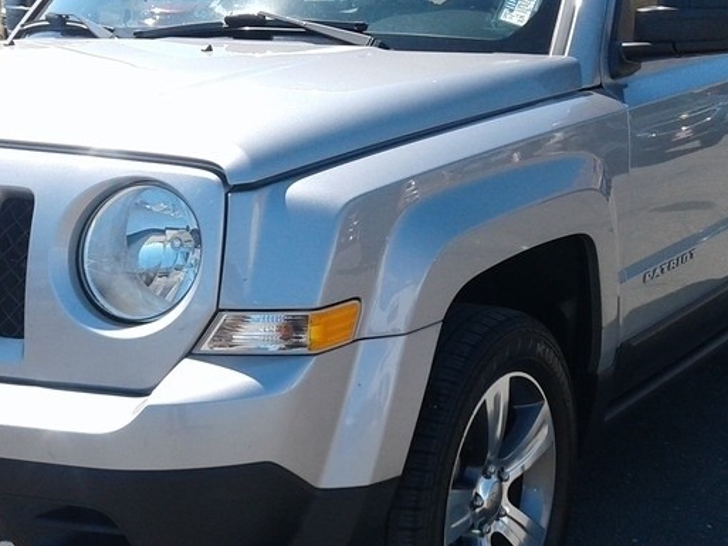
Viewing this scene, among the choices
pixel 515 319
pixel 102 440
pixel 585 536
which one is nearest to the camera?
pixel 102 440

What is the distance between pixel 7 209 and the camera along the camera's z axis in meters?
2.95

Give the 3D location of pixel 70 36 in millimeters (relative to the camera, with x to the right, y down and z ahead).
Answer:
(-827, -666, 4365)

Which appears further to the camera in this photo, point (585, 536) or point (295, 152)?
point (585, 536)

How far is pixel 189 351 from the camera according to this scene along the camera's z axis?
2.79 meters

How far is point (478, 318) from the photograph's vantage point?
3.31 m

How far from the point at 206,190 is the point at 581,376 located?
1462 millimetres

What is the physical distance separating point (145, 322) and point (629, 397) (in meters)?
1.79

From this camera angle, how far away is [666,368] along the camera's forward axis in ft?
14.7

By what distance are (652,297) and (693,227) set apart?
31cm

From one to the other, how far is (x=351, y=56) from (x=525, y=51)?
454mm

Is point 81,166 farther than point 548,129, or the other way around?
point 548,129

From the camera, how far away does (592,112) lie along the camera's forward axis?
3.76m

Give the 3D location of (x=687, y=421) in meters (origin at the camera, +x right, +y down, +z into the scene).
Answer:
(1.15, 0.53, 5.56)

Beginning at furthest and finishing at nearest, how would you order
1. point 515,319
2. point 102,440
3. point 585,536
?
point 585,536 → point 515,319 → point 102,440

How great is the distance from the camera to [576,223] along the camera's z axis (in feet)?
11.8

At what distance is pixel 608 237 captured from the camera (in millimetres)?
3774

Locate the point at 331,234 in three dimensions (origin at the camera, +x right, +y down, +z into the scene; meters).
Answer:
(-0.06, -0.07, 2.84)

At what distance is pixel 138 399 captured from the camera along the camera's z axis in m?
2.78

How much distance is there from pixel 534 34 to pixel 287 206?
4.22 ft

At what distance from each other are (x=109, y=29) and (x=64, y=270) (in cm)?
161

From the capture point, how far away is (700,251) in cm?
444

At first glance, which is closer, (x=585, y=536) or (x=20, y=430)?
(x=20, y=430)
